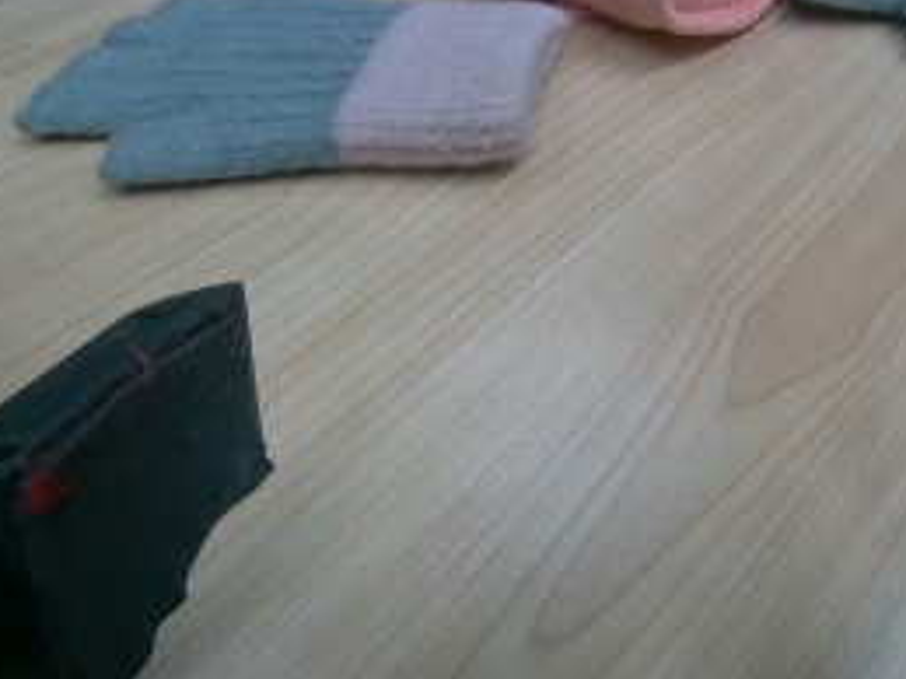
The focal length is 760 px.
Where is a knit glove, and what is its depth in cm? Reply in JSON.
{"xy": [253, 85], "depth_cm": 22.7}
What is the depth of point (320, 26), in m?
0.249
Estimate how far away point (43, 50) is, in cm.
27.3
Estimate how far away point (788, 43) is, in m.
0.254
